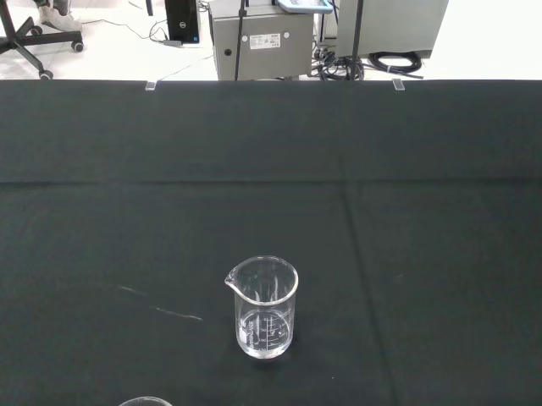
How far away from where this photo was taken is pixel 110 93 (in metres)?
1.010

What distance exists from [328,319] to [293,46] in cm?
163.8

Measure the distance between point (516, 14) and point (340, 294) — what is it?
3011 mm

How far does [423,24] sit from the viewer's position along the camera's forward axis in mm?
2331

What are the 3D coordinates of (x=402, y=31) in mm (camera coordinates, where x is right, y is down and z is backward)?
(576, -770, -2322)

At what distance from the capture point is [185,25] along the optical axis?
268.1cm

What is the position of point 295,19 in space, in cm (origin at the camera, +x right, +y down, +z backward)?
(8.4, -70.9, -199.7)

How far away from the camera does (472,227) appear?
0.737 m

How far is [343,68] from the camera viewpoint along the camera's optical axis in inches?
93.58

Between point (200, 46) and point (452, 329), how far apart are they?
7.726ft

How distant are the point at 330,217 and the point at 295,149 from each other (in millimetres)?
178

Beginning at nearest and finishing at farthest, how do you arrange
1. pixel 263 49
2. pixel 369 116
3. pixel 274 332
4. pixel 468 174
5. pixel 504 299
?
pixel 274 332 < pixel 504 299 < pixel 468 174 < pixel 369 116 < pixel 263 49

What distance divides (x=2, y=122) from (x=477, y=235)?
31.91 inches

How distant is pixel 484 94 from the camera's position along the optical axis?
103.1 cm

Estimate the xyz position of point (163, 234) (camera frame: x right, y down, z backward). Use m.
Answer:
(-0.152, 0.043, -0.713)

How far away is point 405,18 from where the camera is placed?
7.494 ft

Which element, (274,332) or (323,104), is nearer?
(274,332)

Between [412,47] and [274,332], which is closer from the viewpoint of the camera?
[274,332]

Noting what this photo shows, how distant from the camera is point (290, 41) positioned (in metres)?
2.047

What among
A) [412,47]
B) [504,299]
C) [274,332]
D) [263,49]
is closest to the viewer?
[274,332]

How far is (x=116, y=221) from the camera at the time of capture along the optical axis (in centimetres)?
73.3

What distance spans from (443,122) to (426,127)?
1.52 inches

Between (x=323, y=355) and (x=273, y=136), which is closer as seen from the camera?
(x=323, y=355)
